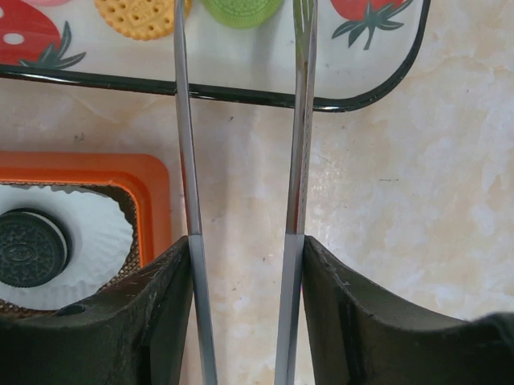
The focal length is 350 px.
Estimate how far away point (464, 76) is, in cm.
20.4
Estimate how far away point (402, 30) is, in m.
0.184
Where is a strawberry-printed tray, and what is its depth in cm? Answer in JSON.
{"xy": [43, 40], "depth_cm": 17.8}
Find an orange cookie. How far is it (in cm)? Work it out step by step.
Position in the image: (140, 18)
Edge pixels: (104, 20), (173, 20)
Apparent size = 173 - 104 = 69 px
Physical size ≈ 3.4 cm
Distance from the camera = focal length · physical size / apparent size = 350 · 3.4 / 69 = 17.2 cm
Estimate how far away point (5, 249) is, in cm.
19.5
